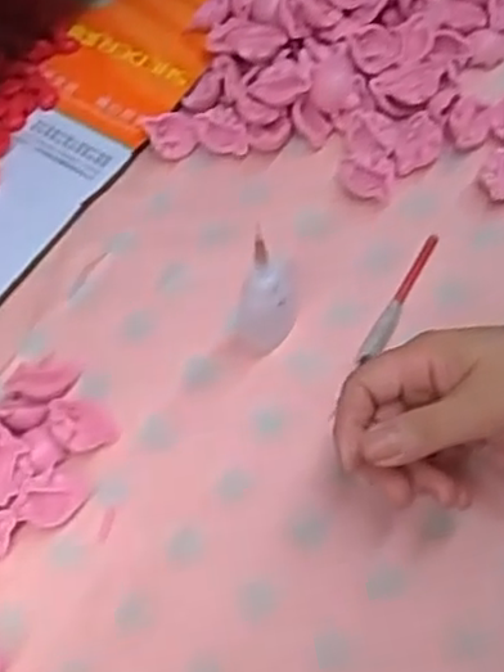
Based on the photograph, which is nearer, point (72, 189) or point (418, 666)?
point (418, 666)

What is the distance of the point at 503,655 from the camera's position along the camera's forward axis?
0.403m

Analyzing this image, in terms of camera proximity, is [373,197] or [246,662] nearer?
[246,662]

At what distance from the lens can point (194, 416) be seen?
0.456 m

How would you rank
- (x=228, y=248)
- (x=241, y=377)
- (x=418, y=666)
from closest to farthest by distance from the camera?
(x=418, y=666) < (x=241, y=377) < (x=228, y=248)

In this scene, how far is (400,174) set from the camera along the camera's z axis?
51.7 centimetres

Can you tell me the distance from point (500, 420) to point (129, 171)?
0.904ft

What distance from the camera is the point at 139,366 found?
1.562 feet

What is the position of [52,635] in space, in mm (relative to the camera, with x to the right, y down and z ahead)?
(-95, 143, 414)

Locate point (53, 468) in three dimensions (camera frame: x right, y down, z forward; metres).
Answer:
(-0.102, 0.068, 0.444)

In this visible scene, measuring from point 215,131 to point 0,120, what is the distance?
141mm

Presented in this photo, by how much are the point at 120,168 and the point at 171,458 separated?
7.44 inches

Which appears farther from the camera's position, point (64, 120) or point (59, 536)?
point (64, 120)

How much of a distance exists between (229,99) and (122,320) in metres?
0.157

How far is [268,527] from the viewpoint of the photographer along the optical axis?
438mm

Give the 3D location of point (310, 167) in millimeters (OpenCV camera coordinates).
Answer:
(35, -103, 535)

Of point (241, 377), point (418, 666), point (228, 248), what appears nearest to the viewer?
point (418, 666)

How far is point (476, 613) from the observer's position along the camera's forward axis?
41.3 cm

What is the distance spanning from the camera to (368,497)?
1.441ft

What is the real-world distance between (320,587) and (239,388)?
0.108 m

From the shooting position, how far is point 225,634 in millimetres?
420

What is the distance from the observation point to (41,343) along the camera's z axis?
1.599 ft

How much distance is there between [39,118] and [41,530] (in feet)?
0.875
